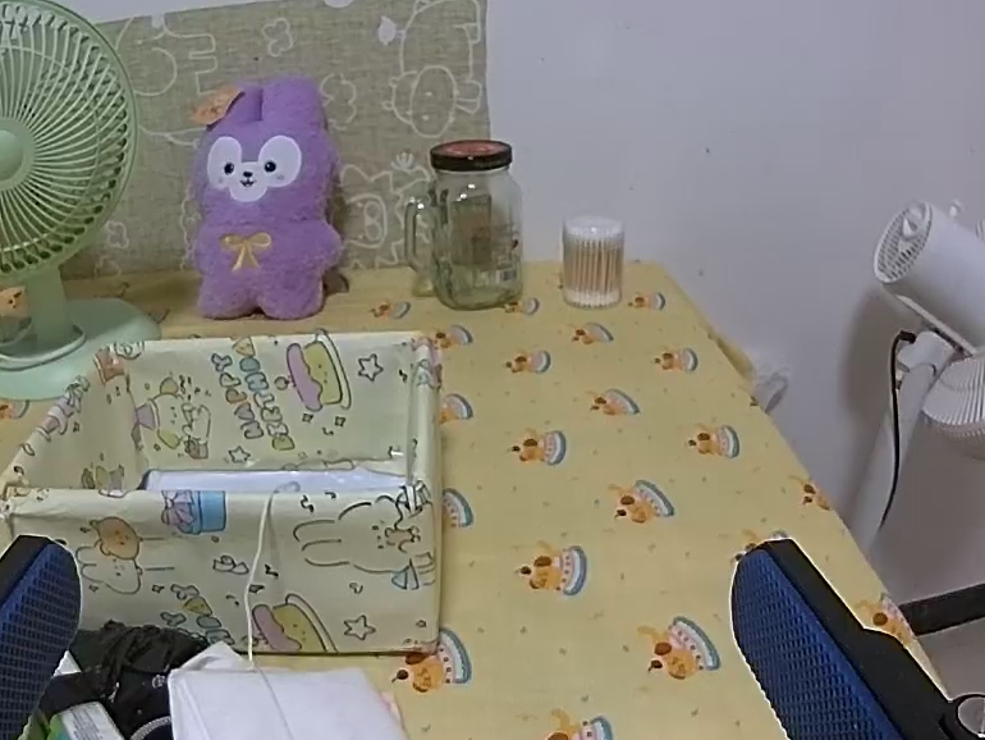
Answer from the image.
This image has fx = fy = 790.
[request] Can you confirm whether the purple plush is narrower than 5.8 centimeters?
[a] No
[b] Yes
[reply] [a]
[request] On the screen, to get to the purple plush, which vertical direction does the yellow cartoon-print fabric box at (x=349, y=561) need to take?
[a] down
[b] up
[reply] [b]
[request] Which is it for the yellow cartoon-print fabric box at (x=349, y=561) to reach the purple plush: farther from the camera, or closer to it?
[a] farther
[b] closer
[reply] [a]
